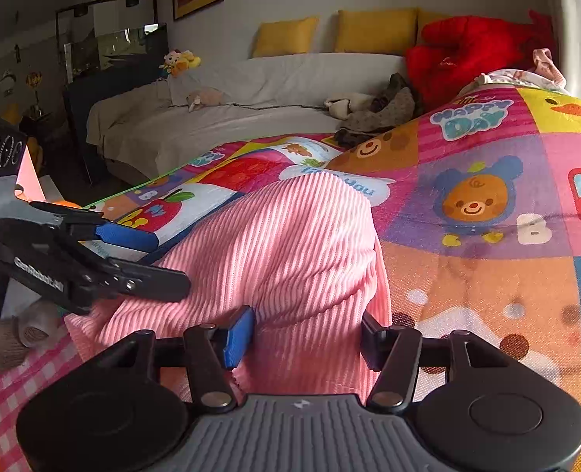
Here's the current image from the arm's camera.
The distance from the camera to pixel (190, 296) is 150 mm.
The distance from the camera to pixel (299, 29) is 1244 mm.
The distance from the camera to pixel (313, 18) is 1211 mm.
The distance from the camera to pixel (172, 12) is 1796 mm.
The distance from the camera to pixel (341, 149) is 695 mm.
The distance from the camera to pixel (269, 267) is 148 mm.
